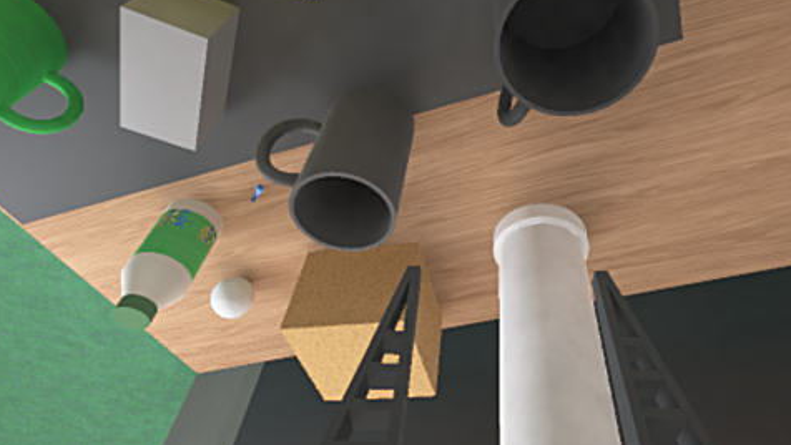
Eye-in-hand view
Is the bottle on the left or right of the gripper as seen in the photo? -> left
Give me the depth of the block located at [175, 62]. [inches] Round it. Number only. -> 14
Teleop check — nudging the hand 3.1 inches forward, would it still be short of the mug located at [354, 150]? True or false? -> True
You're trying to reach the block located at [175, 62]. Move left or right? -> left
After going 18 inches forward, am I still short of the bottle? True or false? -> False
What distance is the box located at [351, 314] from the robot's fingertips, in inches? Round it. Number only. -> 14
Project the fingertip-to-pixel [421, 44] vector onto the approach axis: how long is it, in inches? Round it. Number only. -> 11
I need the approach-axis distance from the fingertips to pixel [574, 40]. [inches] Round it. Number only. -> 11
